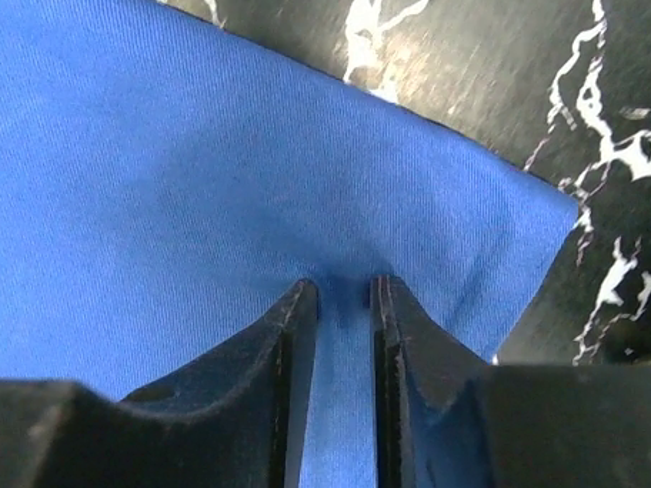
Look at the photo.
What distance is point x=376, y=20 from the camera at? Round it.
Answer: 0.13m.
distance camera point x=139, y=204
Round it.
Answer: 0.14m.
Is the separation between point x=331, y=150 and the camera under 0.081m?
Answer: No.
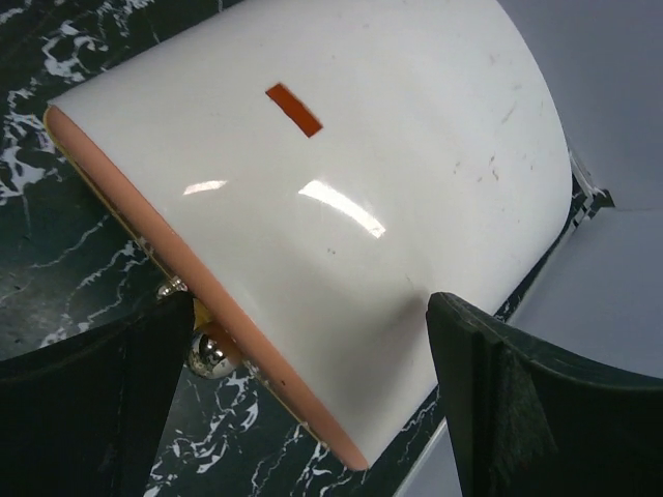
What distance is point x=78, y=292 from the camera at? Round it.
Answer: 0.32m.
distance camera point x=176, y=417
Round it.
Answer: 0.36m.
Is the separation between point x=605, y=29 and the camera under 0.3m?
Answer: No.
